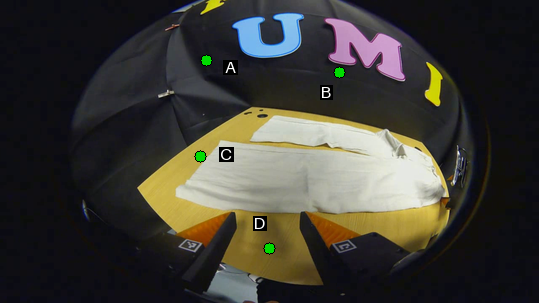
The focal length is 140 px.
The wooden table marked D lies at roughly 15.9 centimeters from the camera.
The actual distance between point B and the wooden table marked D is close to 61.7 centimeters.
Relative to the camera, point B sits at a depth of 37.0 centimeters.
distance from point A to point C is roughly 57.6 centimeters
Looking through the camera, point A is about 46.9 centimeters away.
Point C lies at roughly 34.5 centimeters from the camera.
